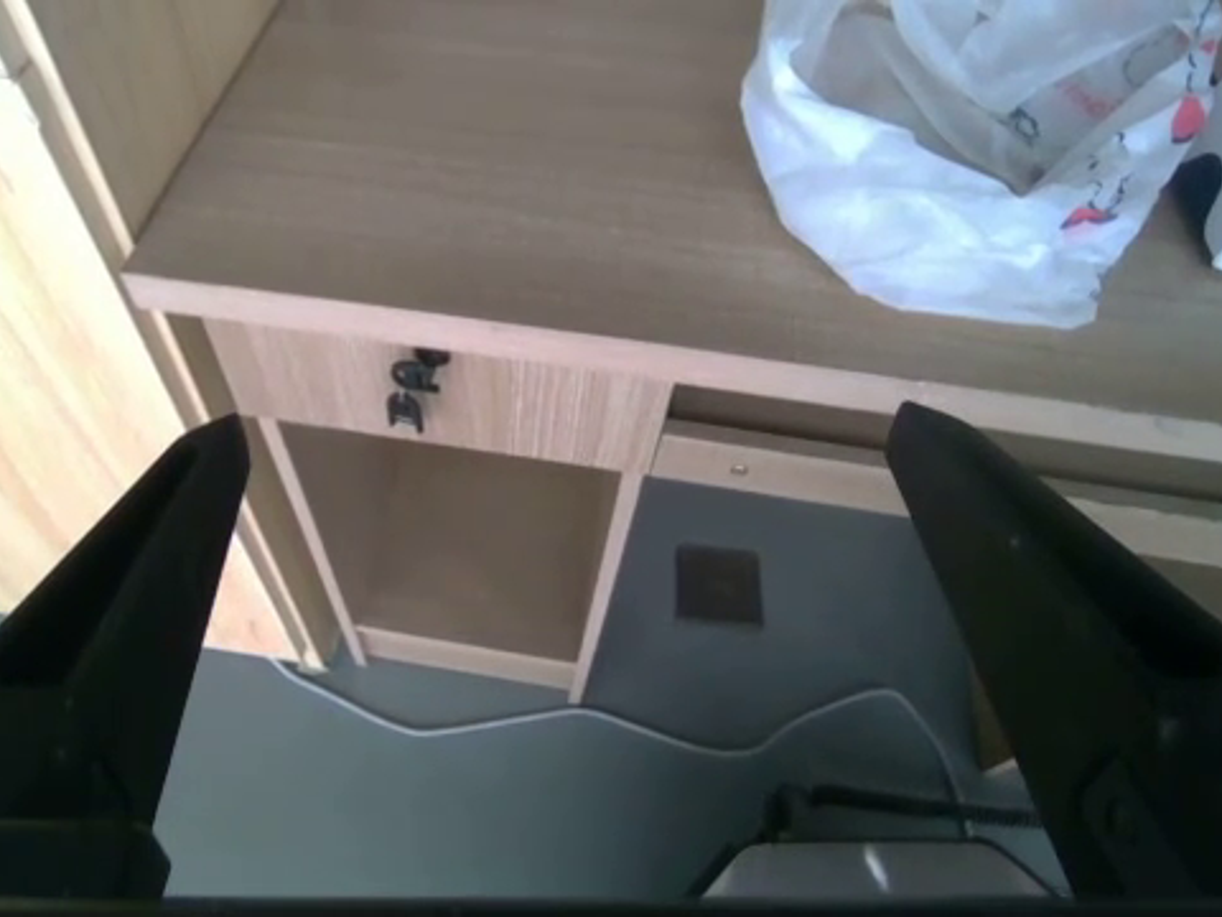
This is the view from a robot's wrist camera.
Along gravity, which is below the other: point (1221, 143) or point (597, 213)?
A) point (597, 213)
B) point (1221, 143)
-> A) point (597, 213)
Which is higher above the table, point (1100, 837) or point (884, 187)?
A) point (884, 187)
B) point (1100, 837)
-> B) point (1100, 837)
